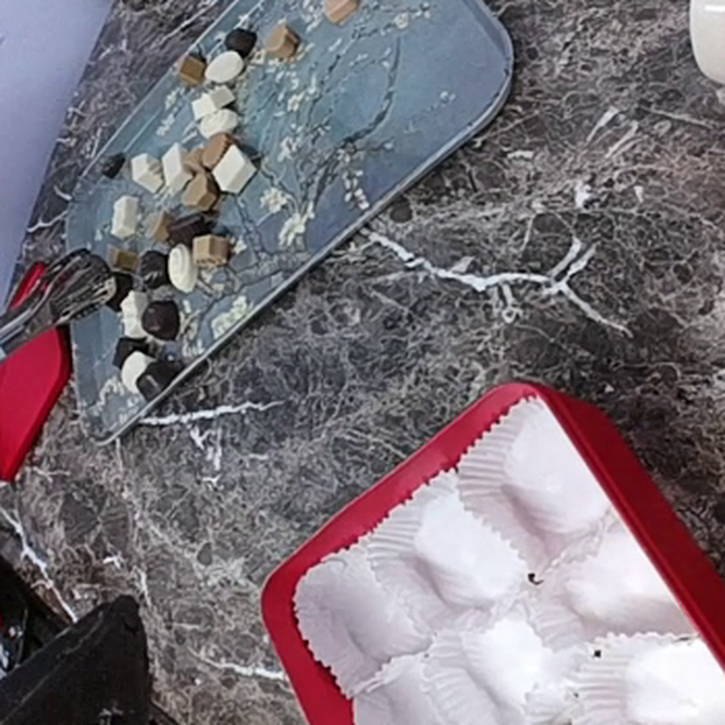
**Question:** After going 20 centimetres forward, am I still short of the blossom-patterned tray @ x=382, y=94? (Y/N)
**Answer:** Y.

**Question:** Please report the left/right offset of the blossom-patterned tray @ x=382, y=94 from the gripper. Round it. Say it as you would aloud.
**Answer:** Left four centimetres.

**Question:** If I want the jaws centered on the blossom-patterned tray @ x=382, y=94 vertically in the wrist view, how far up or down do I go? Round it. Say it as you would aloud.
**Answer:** Up one centimetre.

